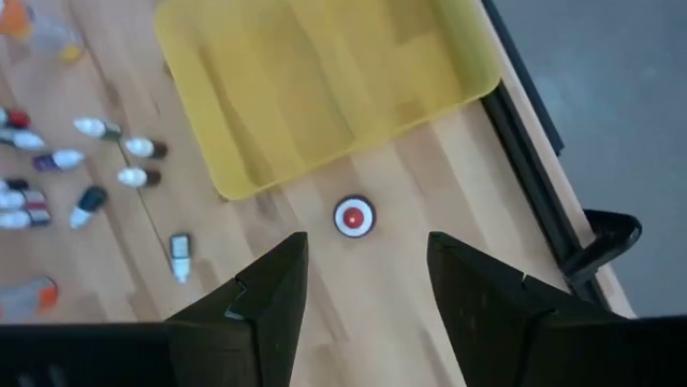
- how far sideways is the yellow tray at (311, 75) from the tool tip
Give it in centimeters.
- The left-right offset of the yellow tray at (311, 75) with respect to the end effector is 4.1 cm to the left.
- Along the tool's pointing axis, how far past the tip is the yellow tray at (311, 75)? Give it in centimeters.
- The forward distance from the fingertips along the gripper's axis to the yellow tray at (311, 75) is 28.1 cm.
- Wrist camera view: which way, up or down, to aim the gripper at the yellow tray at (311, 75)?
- Per the wrist feed, pointing the jaws at the yellow tray at (311, 75) needs a move up.
